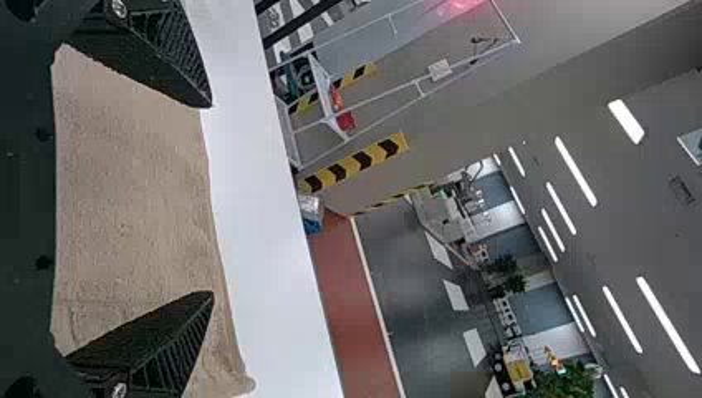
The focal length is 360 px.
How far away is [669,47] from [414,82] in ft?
4.98

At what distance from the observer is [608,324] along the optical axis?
828.4 centimetres

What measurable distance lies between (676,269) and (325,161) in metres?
4.19

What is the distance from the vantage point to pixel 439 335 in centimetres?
461.4

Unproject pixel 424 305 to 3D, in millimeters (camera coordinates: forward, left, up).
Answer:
(4534, -861, -1368)

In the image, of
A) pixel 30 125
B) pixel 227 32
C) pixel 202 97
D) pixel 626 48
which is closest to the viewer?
pixel 30 125

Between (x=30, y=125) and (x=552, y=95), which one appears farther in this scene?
(x=552, y=95)

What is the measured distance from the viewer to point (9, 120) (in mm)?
95

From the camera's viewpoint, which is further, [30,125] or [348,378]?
[348,378]

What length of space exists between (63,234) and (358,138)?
2.21 m

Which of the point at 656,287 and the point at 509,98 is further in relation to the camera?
the point at 656,287

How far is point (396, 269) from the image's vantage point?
4.01m

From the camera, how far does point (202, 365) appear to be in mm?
252

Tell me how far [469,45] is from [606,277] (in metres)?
6.61

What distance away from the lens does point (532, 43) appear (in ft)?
6.79

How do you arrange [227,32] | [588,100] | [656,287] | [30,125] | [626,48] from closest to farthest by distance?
[30,125], [227,32], [626,48], [588,100], [656,287]

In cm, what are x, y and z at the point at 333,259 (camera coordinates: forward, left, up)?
(258.3, 16.4, -44.4)

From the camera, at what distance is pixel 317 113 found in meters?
2.61

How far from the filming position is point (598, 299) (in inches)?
321.96

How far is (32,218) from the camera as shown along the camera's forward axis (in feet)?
0.32

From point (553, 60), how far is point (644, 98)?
5.986ft

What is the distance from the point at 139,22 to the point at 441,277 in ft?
22.29

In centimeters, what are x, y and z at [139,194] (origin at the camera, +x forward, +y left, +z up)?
(26.8, 16.3, 0.2)
